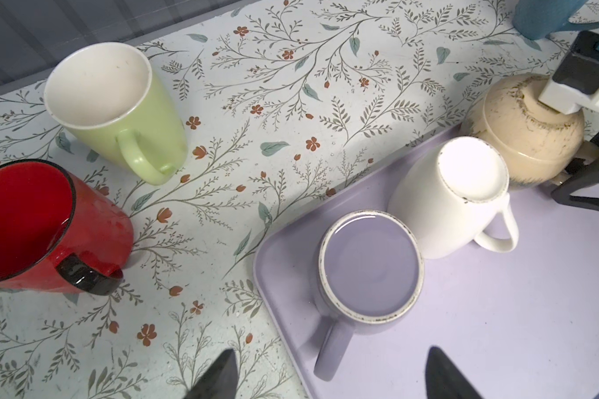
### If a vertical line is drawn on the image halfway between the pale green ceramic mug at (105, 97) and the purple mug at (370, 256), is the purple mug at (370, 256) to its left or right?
right

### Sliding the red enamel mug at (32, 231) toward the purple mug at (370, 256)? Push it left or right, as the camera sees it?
right

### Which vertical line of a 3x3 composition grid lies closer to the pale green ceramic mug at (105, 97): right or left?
left

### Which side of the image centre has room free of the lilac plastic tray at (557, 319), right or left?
left

